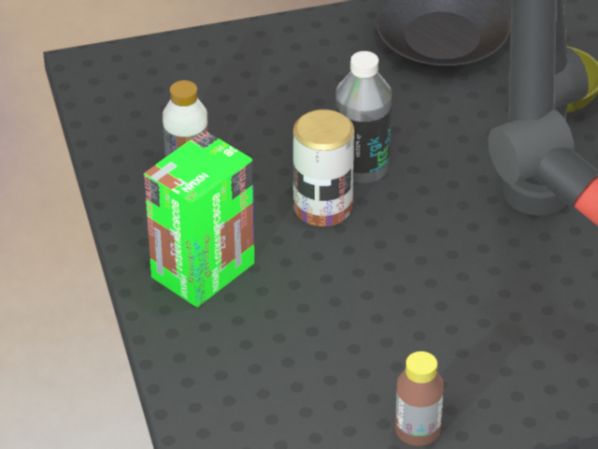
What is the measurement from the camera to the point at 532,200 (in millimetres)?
2349

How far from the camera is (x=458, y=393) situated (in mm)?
2175

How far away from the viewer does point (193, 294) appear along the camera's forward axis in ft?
7.395

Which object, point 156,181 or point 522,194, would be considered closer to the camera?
point 156,181

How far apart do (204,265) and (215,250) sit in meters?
0.020

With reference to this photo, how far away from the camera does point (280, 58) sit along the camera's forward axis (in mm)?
2571

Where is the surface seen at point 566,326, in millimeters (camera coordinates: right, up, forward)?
(285, -109, 2243)

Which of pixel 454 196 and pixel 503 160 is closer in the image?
pixel 503 160

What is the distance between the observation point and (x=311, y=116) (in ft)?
7.563

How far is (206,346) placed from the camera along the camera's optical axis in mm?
2223

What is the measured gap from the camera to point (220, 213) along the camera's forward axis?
87.01 inches

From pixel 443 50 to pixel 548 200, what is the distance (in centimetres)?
31.1

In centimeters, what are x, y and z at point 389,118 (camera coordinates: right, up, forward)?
(10.1, 11.9, 236.5)

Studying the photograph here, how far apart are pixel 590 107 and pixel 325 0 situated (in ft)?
4.379

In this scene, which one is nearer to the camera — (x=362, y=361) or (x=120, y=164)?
(x=362, y=361)

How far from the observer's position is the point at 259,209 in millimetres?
2377

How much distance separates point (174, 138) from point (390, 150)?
260 mm
